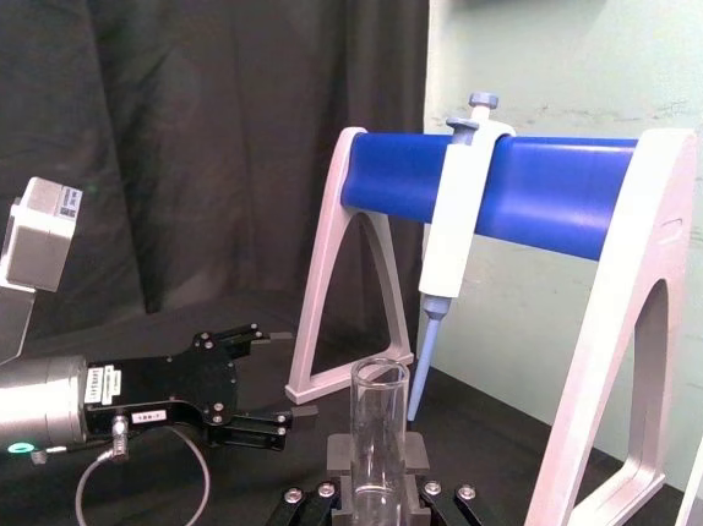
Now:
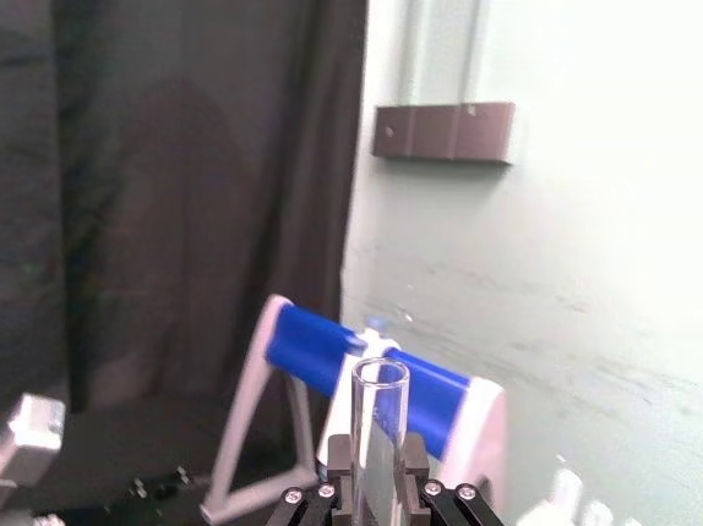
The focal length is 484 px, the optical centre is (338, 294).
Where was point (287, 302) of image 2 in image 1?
[360, 131]
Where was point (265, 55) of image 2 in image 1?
out of view
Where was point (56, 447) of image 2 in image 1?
[71, 233]
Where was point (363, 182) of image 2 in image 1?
[437, 33]
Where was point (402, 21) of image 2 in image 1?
out of view
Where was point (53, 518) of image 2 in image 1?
[109, 367]
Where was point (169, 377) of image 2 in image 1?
[243, 277]
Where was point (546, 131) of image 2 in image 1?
out of view
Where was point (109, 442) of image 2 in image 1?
[185, 337]
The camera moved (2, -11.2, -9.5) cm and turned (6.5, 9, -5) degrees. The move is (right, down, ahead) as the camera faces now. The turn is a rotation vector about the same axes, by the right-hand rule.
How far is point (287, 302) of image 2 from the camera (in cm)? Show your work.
In image 1: (360, 131)
Lens distortion: small
With the camera's turn undone = (360, 131) rotated by (-6.5, -9, 5) degrees = (296, 189)
Disparity in y = 189 - 302 = -113 px
Pixels from centre = 189 - 294 = -105 px
Depth = (focal length * move down - pixels from centre * move ahead) / disparity = (484 * (-11.2) - (-105) * (-9.5)) / (-113) = (-5420.8 - 997.5) / (-113) = -6418.3 / (-113) = 56.8 cm
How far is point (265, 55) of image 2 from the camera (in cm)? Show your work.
In image 1: out of view, so can't triangulate
Depth ≈ 81.6 cm
